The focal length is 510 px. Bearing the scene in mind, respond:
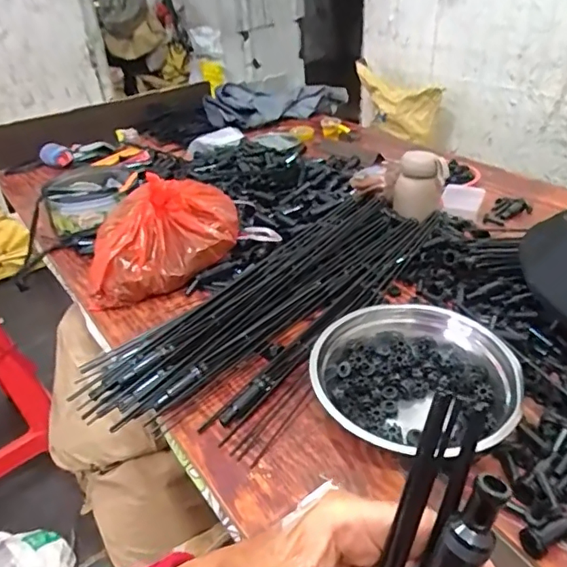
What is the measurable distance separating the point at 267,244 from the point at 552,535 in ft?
1.848

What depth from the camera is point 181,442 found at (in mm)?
579

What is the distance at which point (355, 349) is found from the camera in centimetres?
63.6

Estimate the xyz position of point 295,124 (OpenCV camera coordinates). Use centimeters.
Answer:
(3.6, -47.8, 154.6)

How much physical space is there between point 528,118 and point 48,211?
1.784 m

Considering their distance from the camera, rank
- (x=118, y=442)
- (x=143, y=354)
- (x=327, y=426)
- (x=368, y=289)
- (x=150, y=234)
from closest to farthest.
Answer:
1. (x=327, y=426)
2. (x=143, y=354)
3. (x=368, y=289)
4. (x=150, y=234)
5. (x=118, y=442)

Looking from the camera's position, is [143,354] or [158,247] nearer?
[143,354]

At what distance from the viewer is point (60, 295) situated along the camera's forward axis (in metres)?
1.794

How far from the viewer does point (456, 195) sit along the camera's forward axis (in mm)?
1028

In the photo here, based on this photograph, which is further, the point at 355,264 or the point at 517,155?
the point at 517,155

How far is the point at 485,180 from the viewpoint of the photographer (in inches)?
43.51

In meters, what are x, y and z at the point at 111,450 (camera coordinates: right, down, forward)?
(-0.330, 0.320, 0.987)

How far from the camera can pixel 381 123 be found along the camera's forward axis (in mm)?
2183

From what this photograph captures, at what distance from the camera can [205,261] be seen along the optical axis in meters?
0.812

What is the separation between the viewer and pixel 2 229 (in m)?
2.284

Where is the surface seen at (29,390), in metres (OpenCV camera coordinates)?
(-0.660, 0.278, 1.337)

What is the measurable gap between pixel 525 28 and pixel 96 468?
78.66 inches

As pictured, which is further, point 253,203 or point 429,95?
point 429,95

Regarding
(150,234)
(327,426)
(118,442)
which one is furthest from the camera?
(118,442)

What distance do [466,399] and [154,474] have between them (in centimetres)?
68.0

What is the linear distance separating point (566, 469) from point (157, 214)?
0.653 meters

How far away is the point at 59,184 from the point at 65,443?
53.9 cm

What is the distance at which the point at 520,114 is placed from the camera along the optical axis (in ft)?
6.559
